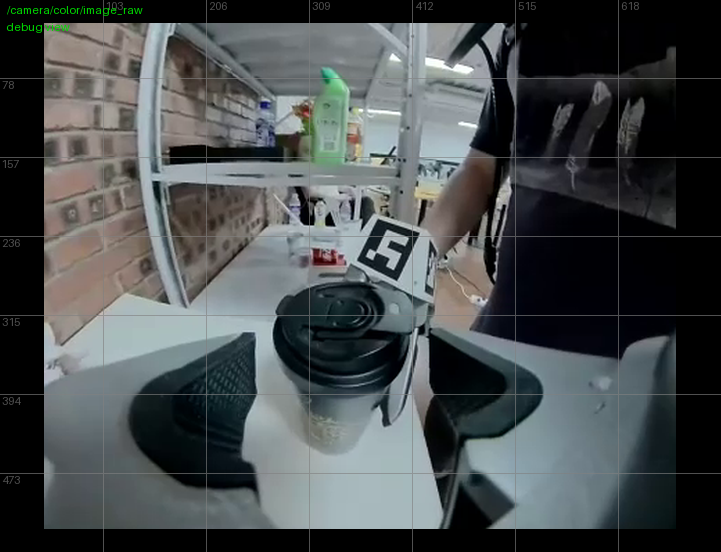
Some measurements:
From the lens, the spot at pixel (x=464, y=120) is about 374 cm away.
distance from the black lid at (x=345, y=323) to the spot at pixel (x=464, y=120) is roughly 559 cm
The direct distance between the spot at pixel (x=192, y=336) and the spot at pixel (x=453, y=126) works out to 588 cm.
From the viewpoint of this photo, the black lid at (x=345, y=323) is 12 cm away.
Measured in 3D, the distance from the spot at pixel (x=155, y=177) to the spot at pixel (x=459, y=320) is 202 cm.
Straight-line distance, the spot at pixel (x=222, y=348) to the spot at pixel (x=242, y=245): 106 cm.
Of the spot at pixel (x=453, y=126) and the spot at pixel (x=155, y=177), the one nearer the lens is the spot at pixel (x=155, y=177).
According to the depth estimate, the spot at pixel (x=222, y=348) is 7 cm from the camera.
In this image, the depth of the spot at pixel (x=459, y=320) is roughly 174 cm.
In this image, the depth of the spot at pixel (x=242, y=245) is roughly 96 cm.
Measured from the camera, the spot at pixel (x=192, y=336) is 30 cm away.
